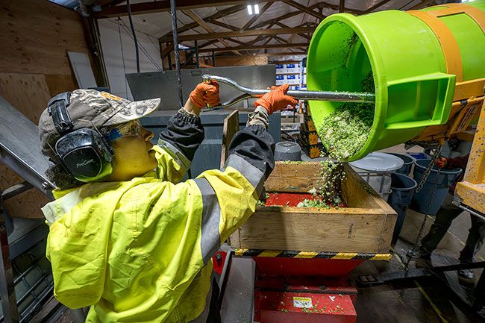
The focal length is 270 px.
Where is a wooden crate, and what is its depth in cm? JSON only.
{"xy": [315, 221], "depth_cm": 118.0}
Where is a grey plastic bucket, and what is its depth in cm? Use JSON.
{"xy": [401, 198], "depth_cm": 245.2}
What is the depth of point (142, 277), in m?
0.83
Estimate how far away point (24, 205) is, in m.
2.49
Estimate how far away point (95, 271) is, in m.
0.80
